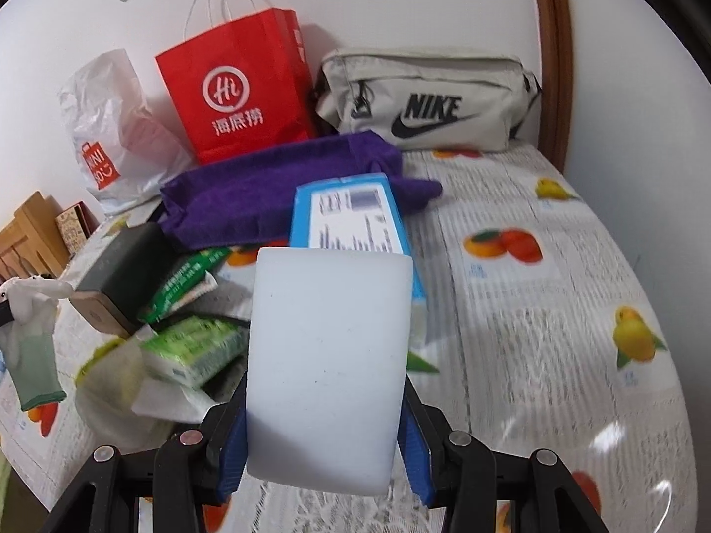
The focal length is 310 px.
Question: By the rule that equal-sized things look smaller with distance, which of two equal-sized objects at these positions would seem largest, the white foam block at 331,314 or the small green tissue packet at 196,348?
Answer: the white foam block

Question: Sorting items by how far they are from the camera, closest first, does the white foam block at 331,314 come after the small green tissue packet at 196,348?
Answer: no

Question: Suppose a robot drags the purple cloth at 238,200 a little to the left. Relative to the image, is that toward the centre or away from the centre?
Answer: away from the centre

Question: Which way, left or right, would the white foam block at 331,314 travel in the picture if someone kicked it straight away from the small green tissue packet at 196,348?
Answer: right

Question: Is it wrong to say the white foam block at 331,314 isn't to the right of the small green tissue packet at 196,348?
Answer: yes

